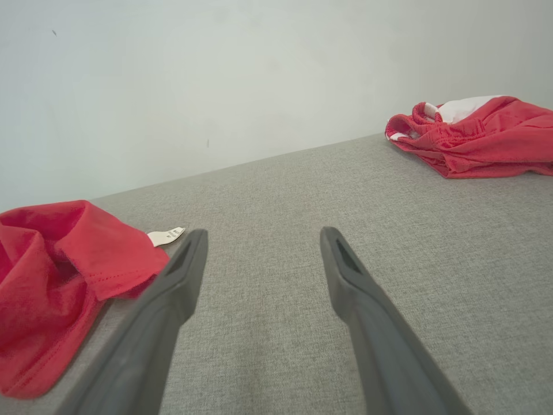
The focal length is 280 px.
<question>Which is closer: the spot at pixel (21, 70), the spot at pixel (366, 158)? Answer in a sentence.</question>
<answer>The spot at pixel (366, 158) is closer to the camera.</answer>
<question>Am I right that the spot at pixel (425, 178) is closer to the camera than the spot at pixel (497, 36), or not?</question>
<answer>Yes.</answer>
<question>Calculate the distance from the spot at pixel (366, 158) to the spot at pixel (343, 217). Tell me briefly.</question>
<answer>Roughly 12.7cm in a straight line.</answer>
<question>distance from camera to the spot at pixel (84, 217)? Tell me briefly.</question>
<answer>Approximately 21.1cm.</answer>
<question>Is the spot at pixel (523, 106) at a shallower depth than the spot at pixel (343, 217)?</question>
<answer>No.</answer>
